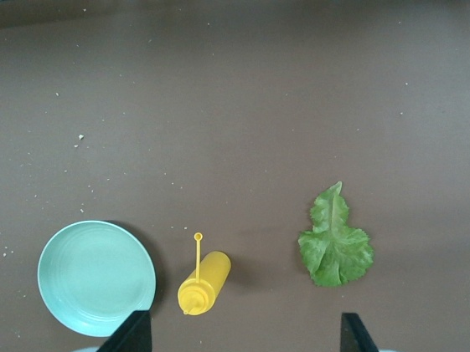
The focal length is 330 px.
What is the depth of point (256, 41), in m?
0.51
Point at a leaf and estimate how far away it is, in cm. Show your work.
Pixel: (338, 254)
Opposite edges: (314, 206), (351, 279)
Size in pixels = √((351 - 314)² + (279 - 206)²) = 82 px
Actual size ≈ 13.7 cm
Depth = focal length · actual size / size in pixels = 330 · 13.7 / 82 = 55.1 cm
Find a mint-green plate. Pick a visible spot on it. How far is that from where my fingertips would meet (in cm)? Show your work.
Where the fingertips would meet: at (248, 320), depth ≈ 16.4 cm
Mint-green plate: at (95, 271), depth ≈ 54.7 cm
Ahead = object depth - fingertip depth = 54.7 - 16.4 = 38.3 cm
Right of the fingertips ≈ -28.6 cm
Down from the fingertips ≈ 5.8 cm
Straight-line distance = √(ahead² + right² + down²) = √(38.3² + (-28.6)² + 5.8²) = 48.2 cm
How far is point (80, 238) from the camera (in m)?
0.54
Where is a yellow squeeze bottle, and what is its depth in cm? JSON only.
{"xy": [198, 293], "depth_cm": 39.3}
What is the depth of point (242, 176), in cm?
53.0
